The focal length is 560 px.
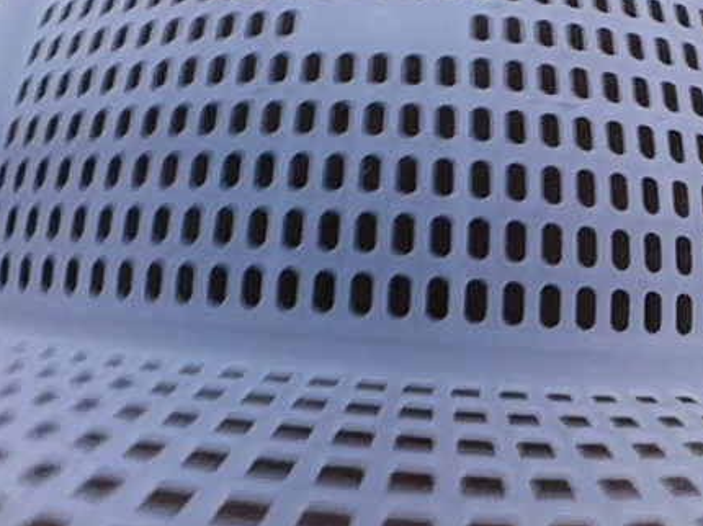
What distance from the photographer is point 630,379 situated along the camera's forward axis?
0.430ft

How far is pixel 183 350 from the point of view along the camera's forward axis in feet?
0.477

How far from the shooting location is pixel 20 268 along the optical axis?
15.8 centimetres

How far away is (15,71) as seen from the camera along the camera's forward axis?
0.576ft

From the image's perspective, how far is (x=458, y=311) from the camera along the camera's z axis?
14.0cm

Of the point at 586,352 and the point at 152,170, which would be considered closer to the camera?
the point at 586,352

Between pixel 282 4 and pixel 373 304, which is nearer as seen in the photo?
pixel 373 304

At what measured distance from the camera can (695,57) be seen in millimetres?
147

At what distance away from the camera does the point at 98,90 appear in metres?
0.167

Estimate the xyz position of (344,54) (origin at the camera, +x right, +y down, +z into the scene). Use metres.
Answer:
(-0.002, -0.062, 0.158)

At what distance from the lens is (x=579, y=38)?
0.499 ft

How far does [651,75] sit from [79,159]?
18.1 cm

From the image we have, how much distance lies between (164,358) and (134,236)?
4.0 centimetres

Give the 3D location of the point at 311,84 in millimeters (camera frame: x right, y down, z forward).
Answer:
(-12, -52, 156)

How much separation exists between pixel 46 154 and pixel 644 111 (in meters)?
0.190

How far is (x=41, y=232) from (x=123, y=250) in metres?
0.034

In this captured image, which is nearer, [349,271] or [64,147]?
[349,271]

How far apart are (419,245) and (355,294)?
2.1 centimetres

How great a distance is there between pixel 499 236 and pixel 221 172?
7.9cm

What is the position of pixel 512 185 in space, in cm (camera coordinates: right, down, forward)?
(4.3, -2.1, 14.4)

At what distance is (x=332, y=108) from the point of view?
154 millimetres
